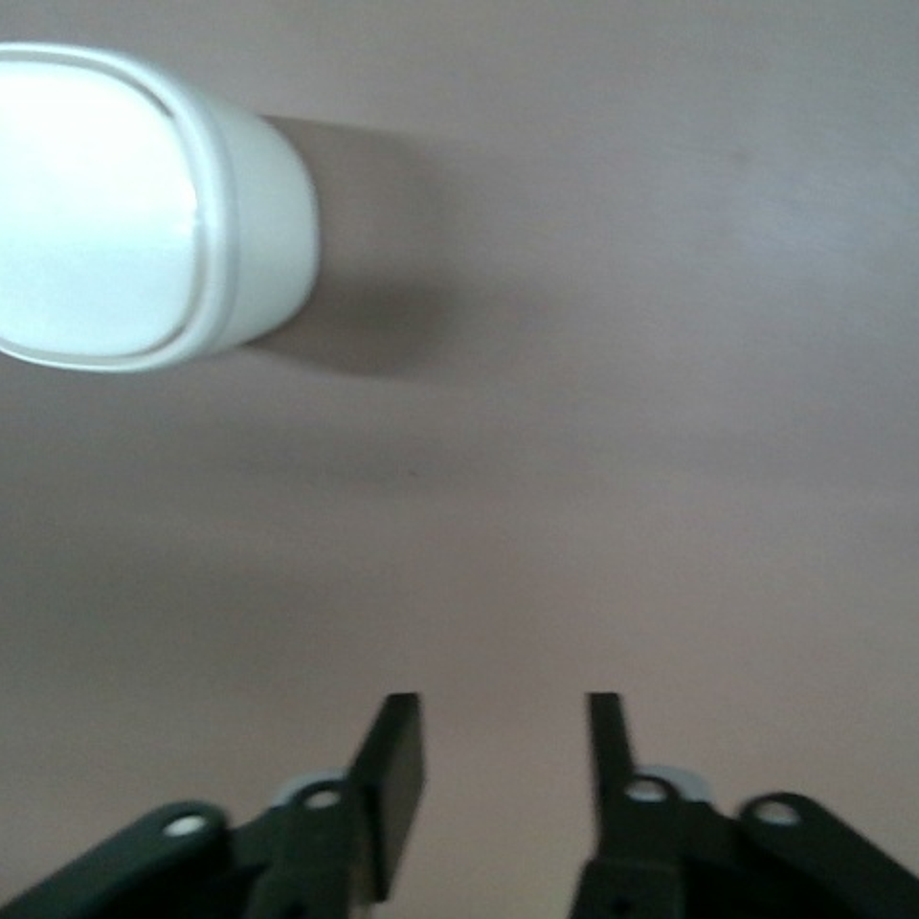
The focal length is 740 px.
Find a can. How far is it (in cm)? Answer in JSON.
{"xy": [108, 201], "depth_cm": 30.4}
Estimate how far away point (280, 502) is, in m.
0.480
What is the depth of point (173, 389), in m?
0.462
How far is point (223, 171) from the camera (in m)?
0.304
